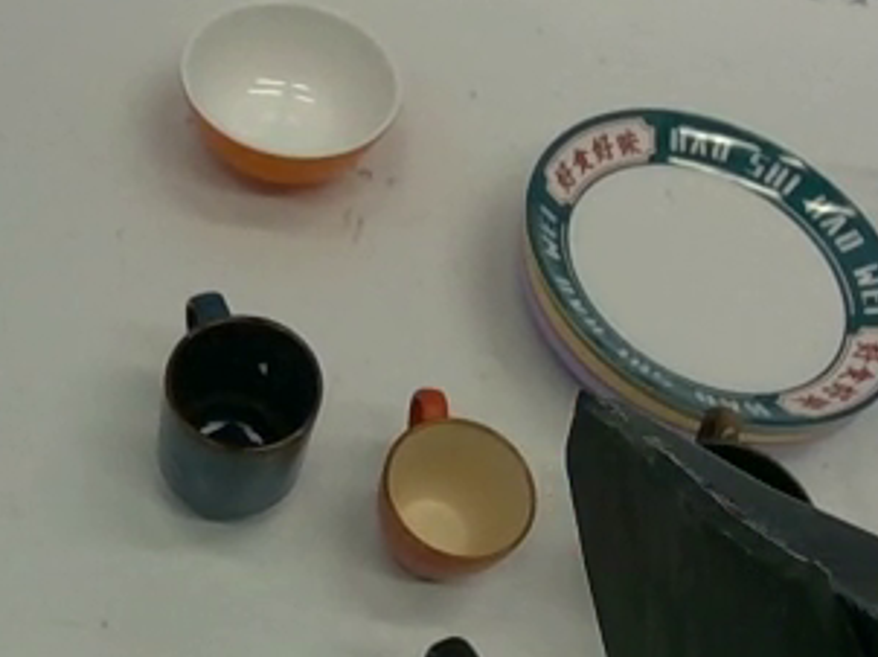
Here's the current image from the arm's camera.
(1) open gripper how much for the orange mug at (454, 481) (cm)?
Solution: 6.4 cm
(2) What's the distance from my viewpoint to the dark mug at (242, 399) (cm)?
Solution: 50.3 cm
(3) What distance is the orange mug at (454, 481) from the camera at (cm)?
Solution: 49.1 cm
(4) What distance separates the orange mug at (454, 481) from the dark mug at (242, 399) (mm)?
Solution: 99 mm
